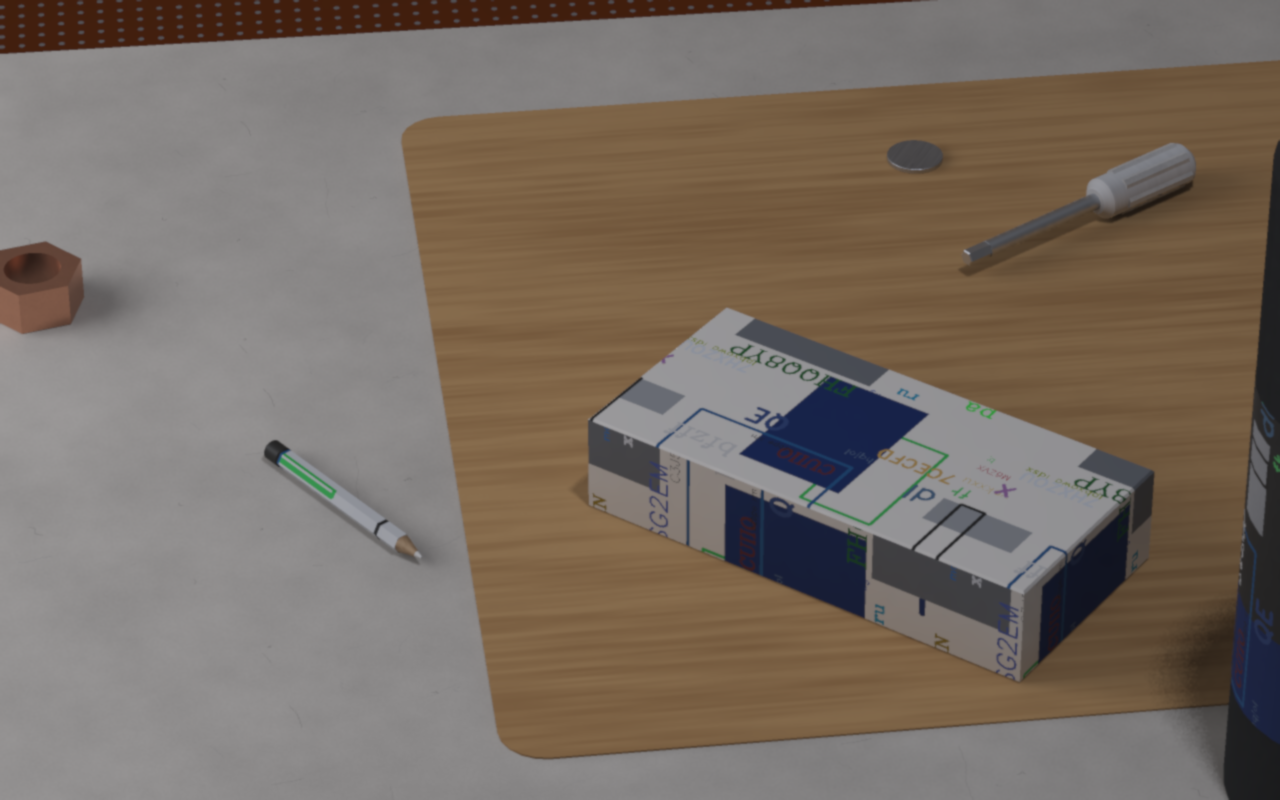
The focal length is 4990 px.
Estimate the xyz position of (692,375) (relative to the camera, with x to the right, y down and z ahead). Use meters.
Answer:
(0.018, -0.008, 1.728)

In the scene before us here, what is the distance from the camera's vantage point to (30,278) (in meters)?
1.838

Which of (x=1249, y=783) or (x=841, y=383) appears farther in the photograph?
(x=841, y=383)

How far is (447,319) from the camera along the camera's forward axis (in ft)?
5.986

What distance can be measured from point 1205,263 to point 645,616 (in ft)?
0.985

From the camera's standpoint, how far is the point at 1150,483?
1.682 meters

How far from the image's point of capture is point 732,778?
63.25 inches

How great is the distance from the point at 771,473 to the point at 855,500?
3.2 cm

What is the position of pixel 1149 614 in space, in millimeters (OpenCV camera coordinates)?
(171, 72, 1676)

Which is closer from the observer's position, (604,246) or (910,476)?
(910,476)

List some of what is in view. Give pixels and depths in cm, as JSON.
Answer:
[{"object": "box", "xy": [872, 491], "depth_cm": 167.1}, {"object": "pencil", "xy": [340, 498], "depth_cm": 172.3}]

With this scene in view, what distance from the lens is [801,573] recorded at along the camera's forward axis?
5.516 feet

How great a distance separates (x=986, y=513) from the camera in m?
1.660

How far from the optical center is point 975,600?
1.639 metres

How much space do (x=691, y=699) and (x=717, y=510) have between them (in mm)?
81

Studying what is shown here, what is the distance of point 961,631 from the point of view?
165.0cm

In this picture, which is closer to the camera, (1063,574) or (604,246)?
(1063,574)

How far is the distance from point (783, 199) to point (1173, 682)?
1.056 ft
